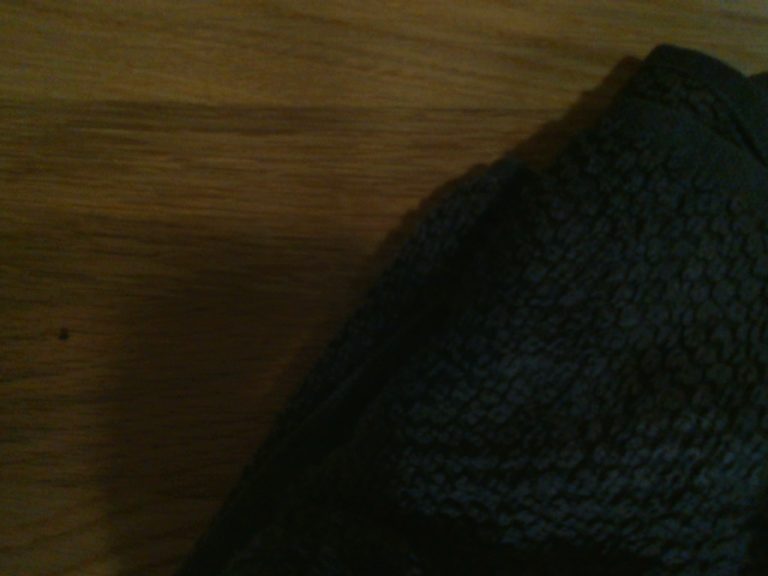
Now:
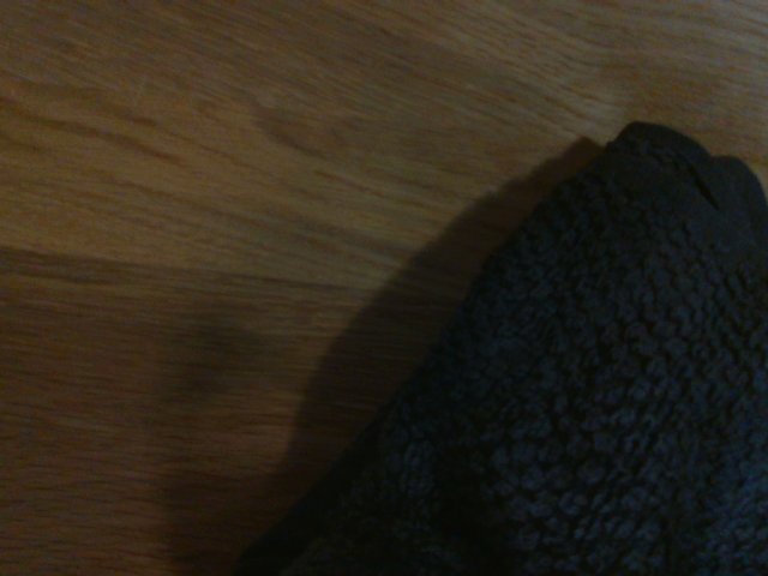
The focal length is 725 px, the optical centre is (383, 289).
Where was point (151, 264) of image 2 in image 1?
[336, 103]
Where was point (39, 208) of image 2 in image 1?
[202, 51]
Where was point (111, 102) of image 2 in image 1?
out of view
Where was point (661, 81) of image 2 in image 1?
out of view
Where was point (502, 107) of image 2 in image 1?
out of view
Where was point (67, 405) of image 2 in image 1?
[265, 268]
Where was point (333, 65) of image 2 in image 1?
out of view
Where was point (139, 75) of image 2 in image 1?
out of view
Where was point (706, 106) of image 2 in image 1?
out of view
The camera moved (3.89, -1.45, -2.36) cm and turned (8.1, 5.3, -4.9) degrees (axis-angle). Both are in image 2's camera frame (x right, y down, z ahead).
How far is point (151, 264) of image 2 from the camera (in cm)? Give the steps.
In image 1: (336, 103)
Lens distortion: small
Without the rotation = (336, 103) rotated by (-8.1, -5.3, 4.9) degrees = (282, 202)
Parallax in x = 282 − 151 = 131 px
Pixels from centre = 282 − 383 = -101 px
Depth = (focal length × move right − pixels from centre × move ahead) ÷ parallax = (725 × 3.89 − (-101) × (-2.36)) ÷ 131 = (2820.25 − 238.36) ÷ 131 = 2581.89 ÷ 131 = 19.7 cm
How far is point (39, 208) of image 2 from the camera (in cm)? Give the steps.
In image 1: (202, 51)
Lens distortion: small
Without the rotation = (202, 51) rotated by (-8.1, -5.3, 4.9) degrees = (154, 138)
Parallax in x = 154 − 39 = 115 px
Pixels from centre = 154 − 383 = -229 px
Depth = (focal length × move right − pixels from centre × move ahead) ÷ parallax = (725 × 3.89 − (-229) × (-2.36)) ÷ 115 = (2820.25 − 540.44) ÷ 115 = 2279.81 ÷ 115 = 19.8 cm
